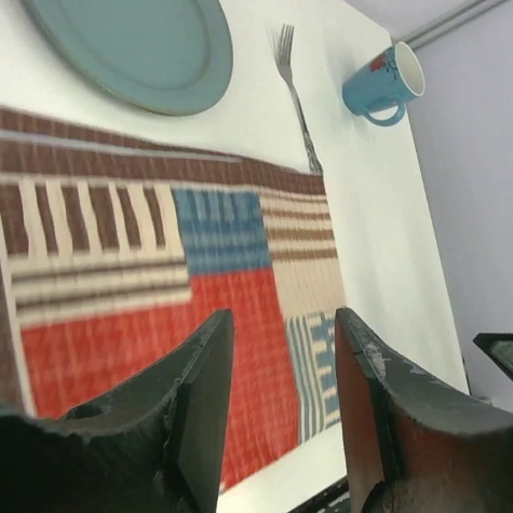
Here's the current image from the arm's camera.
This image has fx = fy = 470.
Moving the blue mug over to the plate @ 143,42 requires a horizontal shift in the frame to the left.
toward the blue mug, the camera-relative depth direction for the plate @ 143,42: farther
